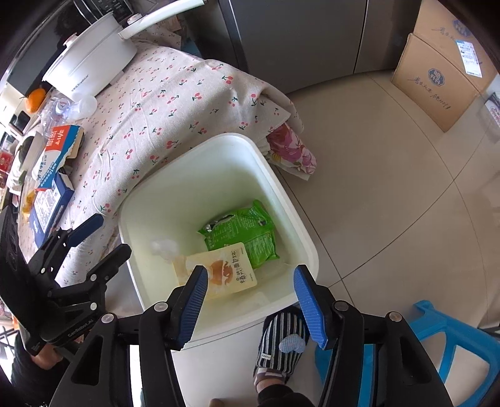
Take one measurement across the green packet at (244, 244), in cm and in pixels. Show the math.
Real size ≈ 13.8 cm
Edges: (229, 212), (256, 268)
Size in the image = √((256 - 229)² + (268 - 212)²) = 62 px
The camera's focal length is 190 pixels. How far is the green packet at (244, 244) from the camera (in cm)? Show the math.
Distance = focal length × real size / size in the image = 190 × 13.8 / 62 = 42.3 cm
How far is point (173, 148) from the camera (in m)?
0.212
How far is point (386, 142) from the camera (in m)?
0.449
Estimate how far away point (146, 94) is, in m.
0.219
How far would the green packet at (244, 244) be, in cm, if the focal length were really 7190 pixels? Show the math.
Distance = focal length × real size / size in the image = 7190 × 13.8 / 62 = 1600.4 cm
